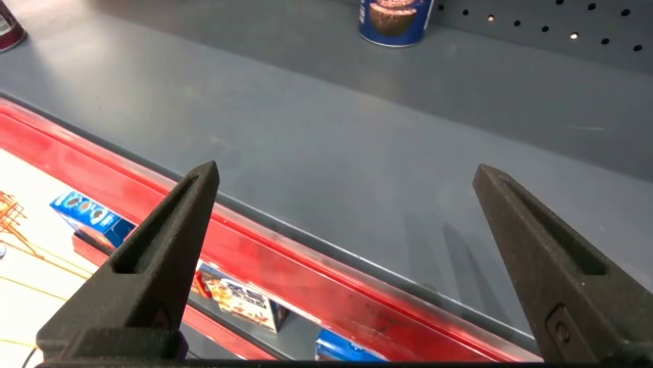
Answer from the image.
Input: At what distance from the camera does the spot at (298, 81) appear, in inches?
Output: 10.1 in or so.
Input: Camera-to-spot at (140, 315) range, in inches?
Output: Estimated at 2.7 in.
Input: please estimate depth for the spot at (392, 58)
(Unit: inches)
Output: It's roughly 10.8 in from the lens.
